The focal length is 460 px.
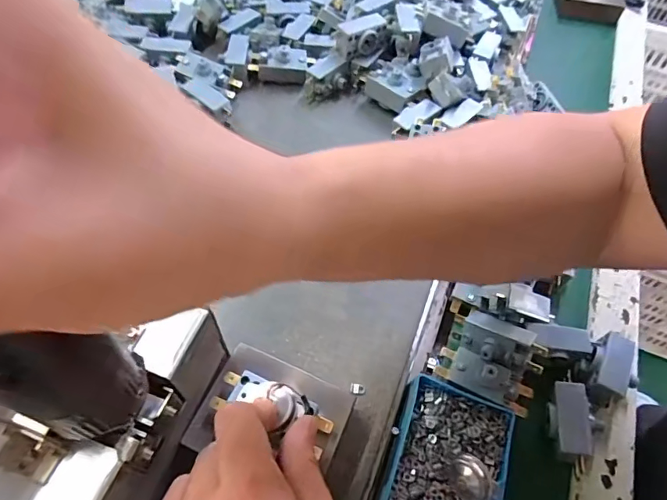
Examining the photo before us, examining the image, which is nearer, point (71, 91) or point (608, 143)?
point (71, 91)

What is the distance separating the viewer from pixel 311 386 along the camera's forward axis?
27.4cm

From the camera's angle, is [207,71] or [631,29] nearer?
[207,71]

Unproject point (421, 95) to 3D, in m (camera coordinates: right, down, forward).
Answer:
(0.084, -0.147, 0.434)

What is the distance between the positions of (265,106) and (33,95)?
383mm

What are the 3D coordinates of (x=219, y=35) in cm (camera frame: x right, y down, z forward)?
(-11.7, -22.1, 46.9)

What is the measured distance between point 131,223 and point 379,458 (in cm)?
25.1

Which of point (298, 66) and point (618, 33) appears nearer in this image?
point (298, 66)

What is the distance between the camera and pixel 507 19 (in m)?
0.50

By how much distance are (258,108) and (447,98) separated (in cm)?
17.6

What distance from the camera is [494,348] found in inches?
12.67

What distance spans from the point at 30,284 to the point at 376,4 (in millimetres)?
464

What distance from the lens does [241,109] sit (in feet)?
1.43

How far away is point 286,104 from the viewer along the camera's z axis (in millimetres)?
445

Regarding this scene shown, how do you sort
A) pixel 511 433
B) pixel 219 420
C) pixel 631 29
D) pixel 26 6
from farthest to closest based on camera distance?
pixel 631 29 > pixel 511 433 > pixel 219 420 > pixel 26 6

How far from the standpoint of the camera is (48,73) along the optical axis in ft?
0.25

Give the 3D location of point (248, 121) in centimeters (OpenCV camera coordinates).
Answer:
(-8.0, -12.1, 42.8)

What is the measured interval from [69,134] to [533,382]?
1.087ft

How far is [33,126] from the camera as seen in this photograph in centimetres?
7.4

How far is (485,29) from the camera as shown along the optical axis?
1.595 ft

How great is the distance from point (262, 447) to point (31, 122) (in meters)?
0.15

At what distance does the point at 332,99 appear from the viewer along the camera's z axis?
45.1 cm

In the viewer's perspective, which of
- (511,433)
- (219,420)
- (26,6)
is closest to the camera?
(26,6)
